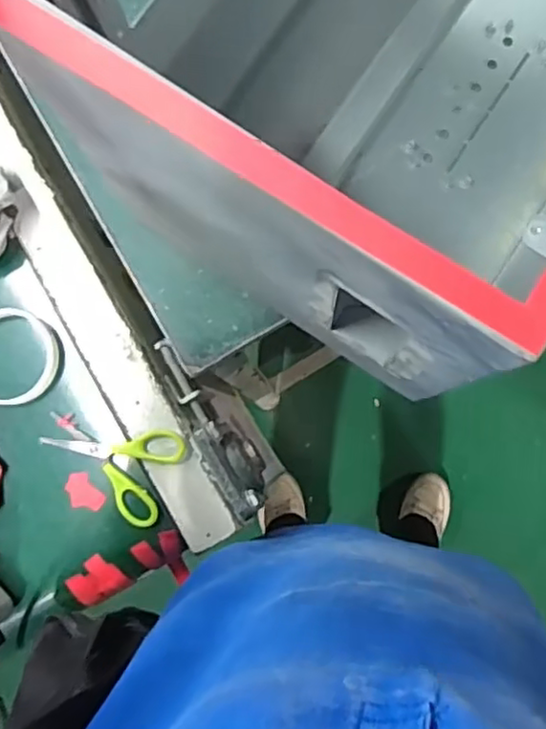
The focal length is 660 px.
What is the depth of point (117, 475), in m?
0.557
